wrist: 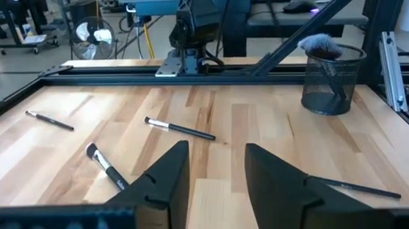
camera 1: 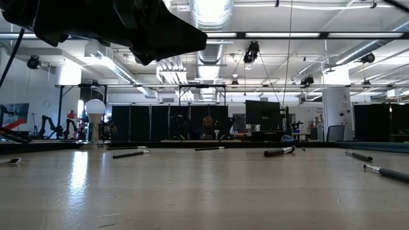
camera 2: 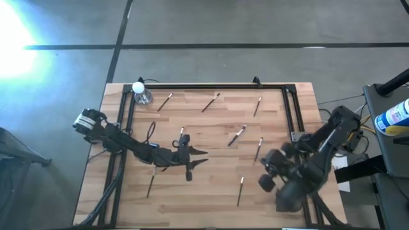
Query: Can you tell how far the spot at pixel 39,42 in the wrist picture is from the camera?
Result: approx. 3.567 metres
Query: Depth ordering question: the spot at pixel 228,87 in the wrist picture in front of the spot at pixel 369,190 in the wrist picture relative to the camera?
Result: no
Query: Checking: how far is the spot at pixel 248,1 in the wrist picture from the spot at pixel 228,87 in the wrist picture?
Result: approx. 0.392 metres
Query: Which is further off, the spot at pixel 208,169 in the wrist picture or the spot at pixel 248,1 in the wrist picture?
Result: the spot at pixel 248,1 in the wrist picture
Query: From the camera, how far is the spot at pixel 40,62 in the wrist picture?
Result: approx. 3.253 metres
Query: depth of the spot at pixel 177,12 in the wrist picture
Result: approx. 0.487 metres
